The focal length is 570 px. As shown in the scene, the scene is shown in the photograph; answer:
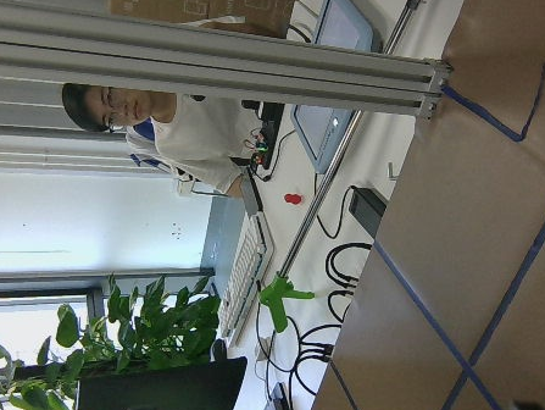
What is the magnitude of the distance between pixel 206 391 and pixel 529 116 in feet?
2.735

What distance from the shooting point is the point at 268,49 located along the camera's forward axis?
22.51 inches

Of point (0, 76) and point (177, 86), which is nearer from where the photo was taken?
point (0, 76)

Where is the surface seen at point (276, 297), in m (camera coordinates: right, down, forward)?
(0.007, 0.182, 1.119)

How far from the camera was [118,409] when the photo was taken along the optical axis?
1.078m

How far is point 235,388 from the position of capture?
1.161m

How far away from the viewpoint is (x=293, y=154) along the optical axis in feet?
4.143

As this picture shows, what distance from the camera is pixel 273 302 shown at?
3.691ft

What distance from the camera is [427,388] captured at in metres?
0.690

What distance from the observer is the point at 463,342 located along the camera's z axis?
2.069ft

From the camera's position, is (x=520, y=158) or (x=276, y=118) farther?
(x=276, y=118)

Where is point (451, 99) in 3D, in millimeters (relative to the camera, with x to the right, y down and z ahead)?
(208, -122, 654)

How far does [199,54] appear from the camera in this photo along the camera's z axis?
1.813 ft

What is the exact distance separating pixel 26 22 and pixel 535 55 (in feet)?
1.539

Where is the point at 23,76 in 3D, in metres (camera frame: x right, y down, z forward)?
(-0.222, -0.115, 0.514)

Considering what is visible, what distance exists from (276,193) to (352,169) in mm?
374

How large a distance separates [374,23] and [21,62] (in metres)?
0.624

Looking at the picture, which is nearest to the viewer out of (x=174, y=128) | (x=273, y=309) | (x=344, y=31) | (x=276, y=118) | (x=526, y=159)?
(x=526, y=159)

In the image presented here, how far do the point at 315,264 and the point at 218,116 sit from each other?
685 mm

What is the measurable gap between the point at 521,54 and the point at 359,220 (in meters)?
0.431

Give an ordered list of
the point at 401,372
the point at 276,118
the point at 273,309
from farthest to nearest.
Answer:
the point at 276,118
the point at 273,309
the point at 401,372

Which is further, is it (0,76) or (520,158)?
(520,158)

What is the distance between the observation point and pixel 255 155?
1.424 metres
